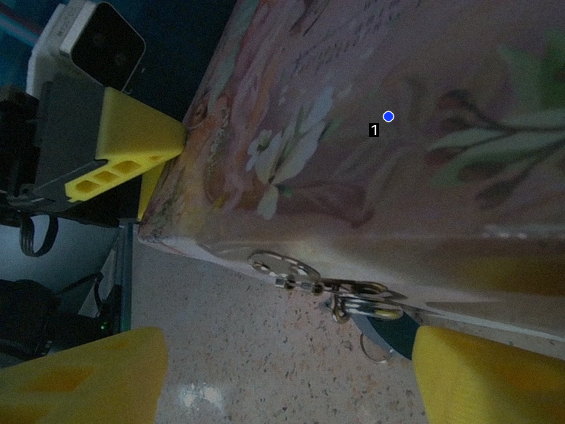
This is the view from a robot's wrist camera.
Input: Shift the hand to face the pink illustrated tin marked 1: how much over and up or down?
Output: 0.016 m to the right / 0.062 m up
